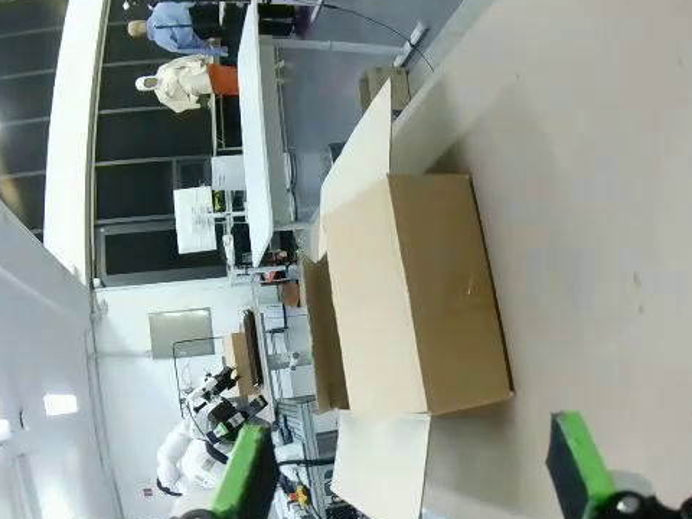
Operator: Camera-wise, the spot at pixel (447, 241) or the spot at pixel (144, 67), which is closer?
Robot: The spot at pixel (447, 241)
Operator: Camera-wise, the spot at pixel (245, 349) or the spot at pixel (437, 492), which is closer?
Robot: The spot at pixel (437, 492)
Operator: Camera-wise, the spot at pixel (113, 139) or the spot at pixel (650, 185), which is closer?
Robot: The spot at pixel (650, 185)
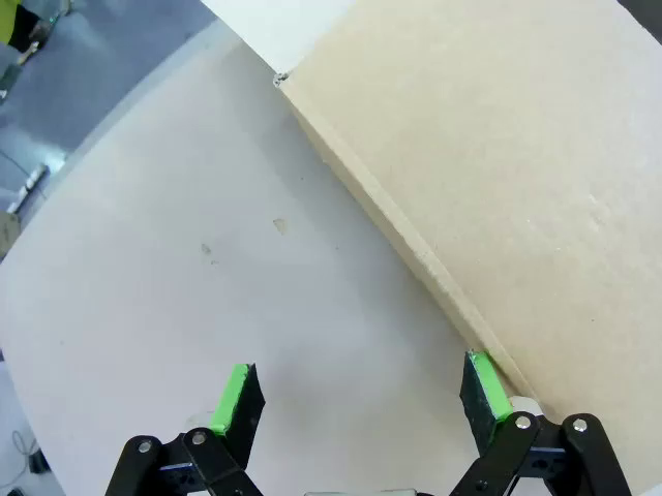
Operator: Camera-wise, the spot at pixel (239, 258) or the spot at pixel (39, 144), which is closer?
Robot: The spot at pixel (239, 258)
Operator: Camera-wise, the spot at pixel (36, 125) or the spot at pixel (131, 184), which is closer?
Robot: The spot at pixel (131, 184)
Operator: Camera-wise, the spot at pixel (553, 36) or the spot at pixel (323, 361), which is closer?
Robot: The spot at pixel (553, 36)
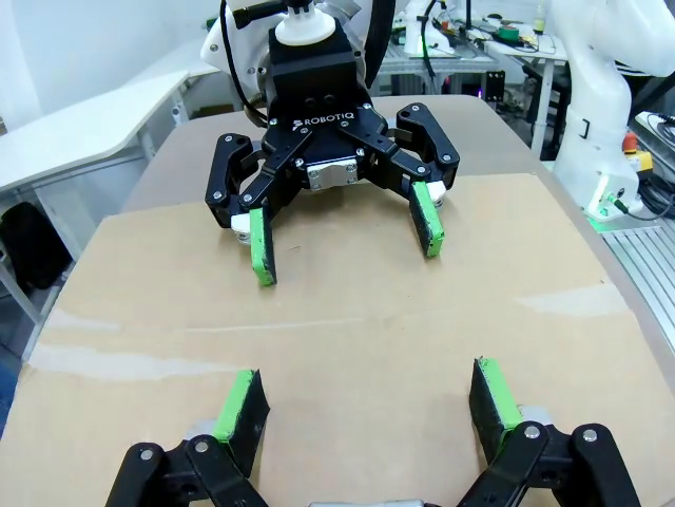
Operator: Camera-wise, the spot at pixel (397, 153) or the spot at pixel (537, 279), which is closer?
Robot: The spot at pixel (537, 279)
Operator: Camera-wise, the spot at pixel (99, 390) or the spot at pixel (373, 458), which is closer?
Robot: The spot at pixel (373, 458)
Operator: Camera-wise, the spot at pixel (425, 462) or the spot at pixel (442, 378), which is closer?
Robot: The spot at pixel (425, 462)
